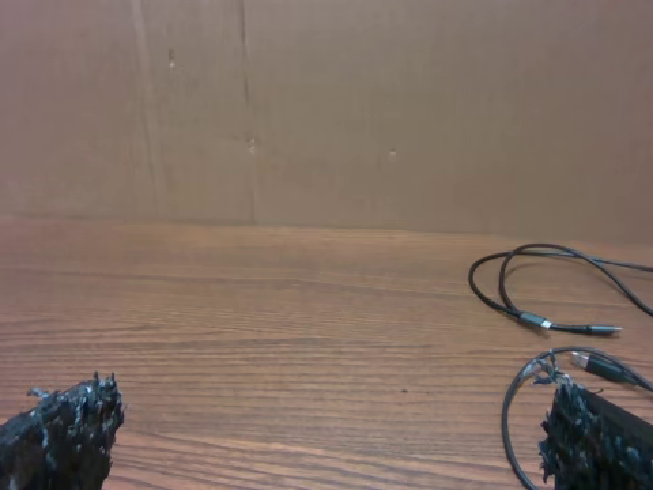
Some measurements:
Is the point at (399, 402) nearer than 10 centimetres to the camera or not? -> no
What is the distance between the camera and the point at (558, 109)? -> 54.4 centimetres
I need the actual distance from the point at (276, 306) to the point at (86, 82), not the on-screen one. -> 41.7 centimetres
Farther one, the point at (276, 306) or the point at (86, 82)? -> the point at (86, 82)
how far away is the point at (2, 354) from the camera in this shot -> 39.5 centimetres
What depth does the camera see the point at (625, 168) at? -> 56.4 centimetres
